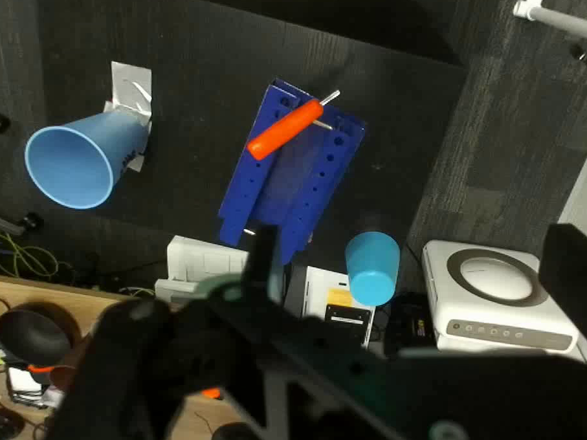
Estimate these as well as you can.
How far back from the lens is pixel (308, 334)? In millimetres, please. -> 91 mm
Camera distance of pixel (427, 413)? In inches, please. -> 2.7 in
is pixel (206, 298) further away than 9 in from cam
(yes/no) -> no
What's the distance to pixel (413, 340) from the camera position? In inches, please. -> 53.1 in
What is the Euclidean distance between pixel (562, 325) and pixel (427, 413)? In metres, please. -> 1.233 m
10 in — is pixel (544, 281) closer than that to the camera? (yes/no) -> yes
